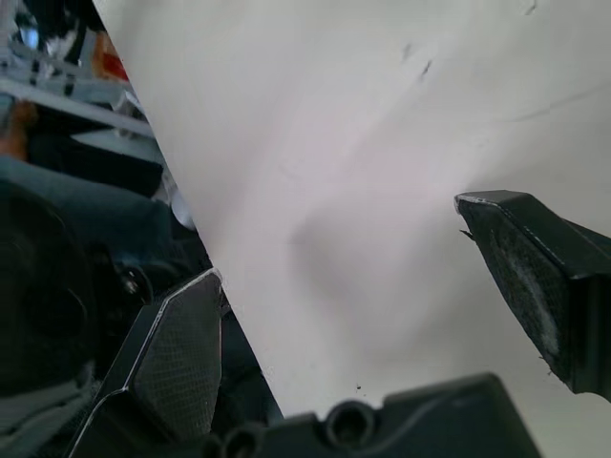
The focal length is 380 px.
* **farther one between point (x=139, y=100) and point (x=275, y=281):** point (x=139, y=100)
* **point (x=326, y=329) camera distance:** 0.14 m
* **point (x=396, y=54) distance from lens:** 0.13 m
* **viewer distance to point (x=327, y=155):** 0.15 m
